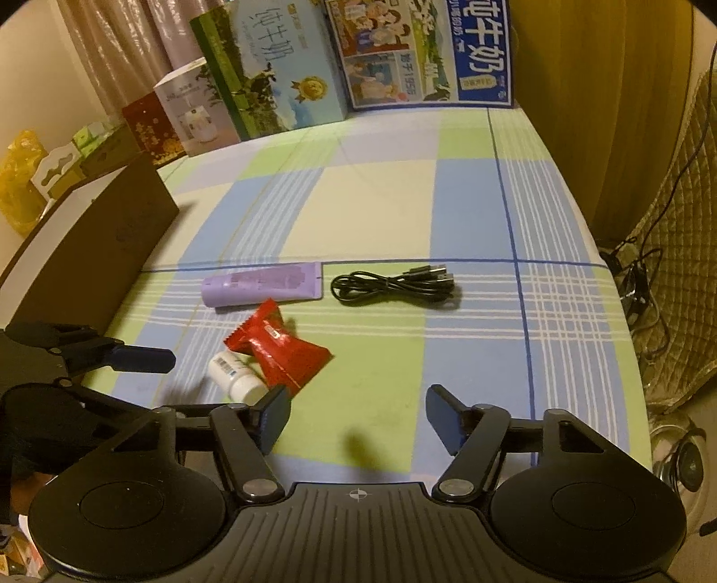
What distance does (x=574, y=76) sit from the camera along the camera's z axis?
16.41 inches

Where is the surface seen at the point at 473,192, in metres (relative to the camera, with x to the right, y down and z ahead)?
(0.119, -0.122, 0.320)

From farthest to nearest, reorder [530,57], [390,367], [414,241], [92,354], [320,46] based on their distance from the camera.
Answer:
1. [530,57]
2. [320,46]
3. [414,241]
4. [390,367]
5. [92,354]

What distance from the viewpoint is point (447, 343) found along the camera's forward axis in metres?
0.23

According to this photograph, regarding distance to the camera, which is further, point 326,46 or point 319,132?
point 319,132

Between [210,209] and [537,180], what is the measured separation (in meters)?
0.41

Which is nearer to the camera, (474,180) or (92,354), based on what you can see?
(92,354)

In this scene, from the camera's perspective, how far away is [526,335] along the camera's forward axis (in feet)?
0.72

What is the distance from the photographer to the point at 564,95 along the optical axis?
458 mm

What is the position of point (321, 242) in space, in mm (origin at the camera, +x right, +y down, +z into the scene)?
(-36, -65, 320)

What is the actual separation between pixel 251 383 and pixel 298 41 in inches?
18.90

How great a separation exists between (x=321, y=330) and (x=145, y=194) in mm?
324

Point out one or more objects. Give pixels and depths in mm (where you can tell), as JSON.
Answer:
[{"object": "packet", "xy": [278, 348], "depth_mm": 225}, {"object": "brown storage box", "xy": [85, 238], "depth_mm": 277}, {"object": "cable", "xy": [395, 283]}, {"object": "bottle", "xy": [235, 376], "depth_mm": 217}, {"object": "floor", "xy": [698, 478]}, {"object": "tube", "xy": [262, 284], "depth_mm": 280}]

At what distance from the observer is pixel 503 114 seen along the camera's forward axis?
0.42 metres

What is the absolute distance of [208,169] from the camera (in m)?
0.50

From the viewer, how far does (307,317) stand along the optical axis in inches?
10.62

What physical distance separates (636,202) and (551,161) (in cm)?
53.8

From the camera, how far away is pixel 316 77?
431 mm
